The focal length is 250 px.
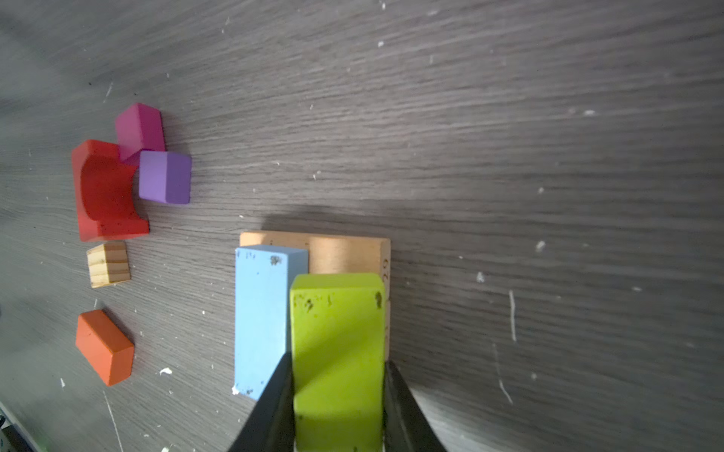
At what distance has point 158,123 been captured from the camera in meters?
0.174

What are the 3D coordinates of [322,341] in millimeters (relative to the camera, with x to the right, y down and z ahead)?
(-8, 33, 79)

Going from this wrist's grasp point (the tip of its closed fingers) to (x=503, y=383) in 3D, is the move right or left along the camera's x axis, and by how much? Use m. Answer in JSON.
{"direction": "right", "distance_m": 0.058}

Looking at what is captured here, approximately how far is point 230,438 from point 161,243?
0.131 m

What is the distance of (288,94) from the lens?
130 millimetres

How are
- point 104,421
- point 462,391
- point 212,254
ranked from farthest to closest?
point 104,421 > point 212,254 > point 462,391

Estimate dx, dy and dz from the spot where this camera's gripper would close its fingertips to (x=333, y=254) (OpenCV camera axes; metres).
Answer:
(-0.005, -0.040, 0.011)

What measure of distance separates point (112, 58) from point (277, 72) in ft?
0.572

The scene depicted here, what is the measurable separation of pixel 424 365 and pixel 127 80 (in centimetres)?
27.2

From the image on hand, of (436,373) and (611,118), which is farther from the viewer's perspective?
(436,373)

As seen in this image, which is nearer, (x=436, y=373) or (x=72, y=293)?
(x=436, y=373)

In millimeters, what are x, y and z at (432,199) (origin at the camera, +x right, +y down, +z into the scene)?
(34, -10, 101)

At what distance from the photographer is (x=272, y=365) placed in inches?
4.04

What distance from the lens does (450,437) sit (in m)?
0.101

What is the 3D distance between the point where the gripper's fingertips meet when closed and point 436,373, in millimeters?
38

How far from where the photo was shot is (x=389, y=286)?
10.9cm

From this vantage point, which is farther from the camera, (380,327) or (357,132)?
(357,132)

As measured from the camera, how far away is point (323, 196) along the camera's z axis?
0.123 metres

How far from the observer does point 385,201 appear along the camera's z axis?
0.109m

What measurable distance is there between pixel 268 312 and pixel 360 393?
0.046 metres

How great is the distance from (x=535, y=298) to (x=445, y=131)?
6.5cm

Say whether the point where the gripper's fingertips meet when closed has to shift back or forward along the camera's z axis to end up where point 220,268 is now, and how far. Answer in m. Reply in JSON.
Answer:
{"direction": "forward", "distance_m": 0.061}

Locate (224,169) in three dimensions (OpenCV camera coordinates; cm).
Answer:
(-7.3, -3.2, 15.1)

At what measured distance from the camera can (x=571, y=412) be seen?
0.084 m

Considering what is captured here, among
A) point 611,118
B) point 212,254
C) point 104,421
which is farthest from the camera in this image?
point 104,421

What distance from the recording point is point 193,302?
169mm

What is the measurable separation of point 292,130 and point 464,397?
0.441 ft
